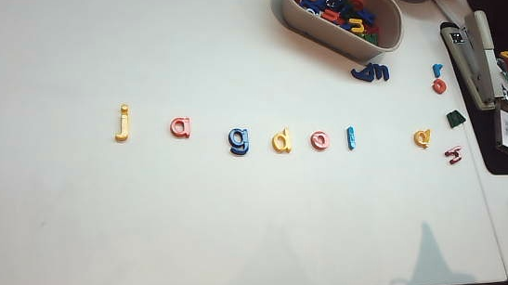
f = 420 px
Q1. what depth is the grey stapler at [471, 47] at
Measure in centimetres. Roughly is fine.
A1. 70

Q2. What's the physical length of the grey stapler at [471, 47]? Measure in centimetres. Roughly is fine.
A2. 14

